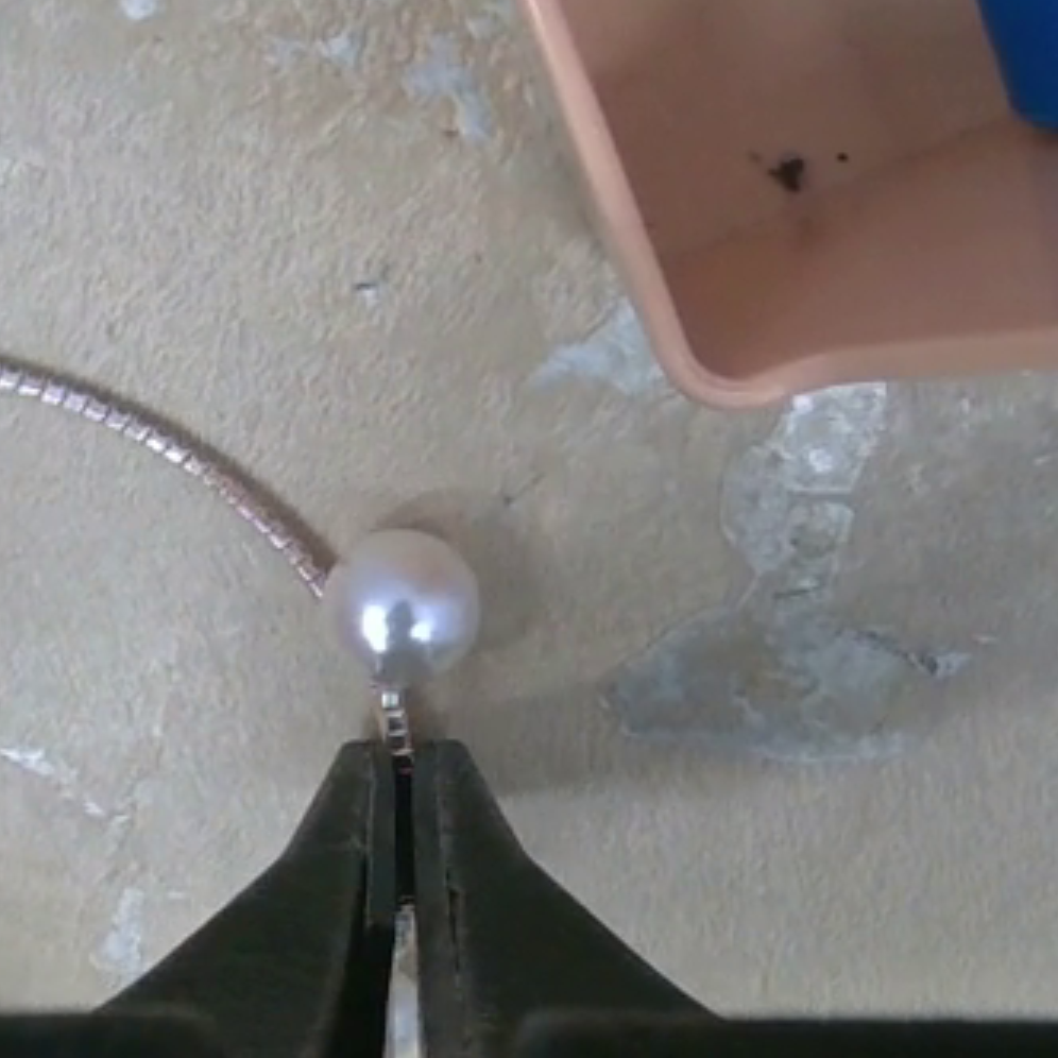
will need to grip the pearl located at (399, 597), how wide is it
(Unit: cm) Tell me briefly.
Best guess: 1.5 centimetres.
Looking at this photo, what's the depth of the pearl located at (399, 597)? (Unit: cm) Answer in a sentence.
The depth is 14.0 centimetres.
